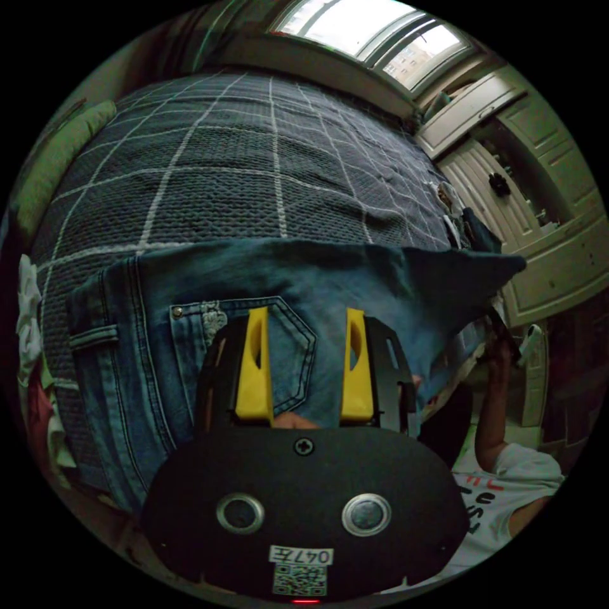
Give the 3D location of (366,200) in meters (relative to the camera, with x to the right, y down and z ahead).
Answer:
(0.192, -0.352, 0.493)

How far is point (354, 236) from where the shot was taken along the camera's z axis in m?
0.408

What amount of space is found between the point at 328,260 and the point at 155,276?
0.270m

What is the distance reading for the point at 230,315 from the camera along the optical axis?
20.6 centimetres

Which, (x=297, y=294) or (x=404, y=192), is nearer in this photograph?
(x=297, y=294)

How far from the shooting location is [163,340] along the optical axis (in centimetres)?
16.5

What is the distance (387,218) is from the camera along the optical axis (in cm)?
50.1

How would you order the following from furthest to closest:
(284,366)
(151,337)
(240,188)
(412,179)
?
(412,179), (240,188), (284,366), (151,337)

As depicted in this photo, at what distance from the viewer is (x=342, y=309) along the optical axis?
299mm

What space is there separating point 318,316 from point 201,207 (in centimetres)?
28.1

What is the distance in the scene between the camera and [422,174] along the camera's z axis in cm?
102.4

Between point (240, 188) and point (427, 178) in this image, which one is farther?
point (427, 178)

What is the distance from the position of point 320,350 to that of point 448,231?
3.783 ft

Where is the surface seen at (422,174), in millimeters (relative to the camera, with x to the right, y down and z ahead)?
(976, -1145, 1046)

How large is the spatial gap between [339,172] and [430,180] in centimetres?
134.4

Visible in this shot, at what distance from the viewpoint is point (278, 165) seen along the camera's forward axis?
35.5 cm

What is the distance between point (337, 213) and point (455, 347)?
0.643 meters

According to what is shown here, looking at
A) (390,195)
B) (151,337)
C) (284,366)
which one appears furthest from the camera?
(390,195)

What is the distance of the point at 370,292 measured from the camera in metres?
0.342

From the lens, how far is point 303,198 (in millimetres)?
365

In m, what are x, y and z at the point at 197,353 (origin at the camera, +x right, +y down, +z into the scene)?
(-0.124, 0.048, 0.179)

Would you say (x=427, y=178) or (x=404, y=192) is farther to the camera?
(x=427, y=178)

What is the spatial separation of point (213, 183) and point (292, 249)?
226 mm
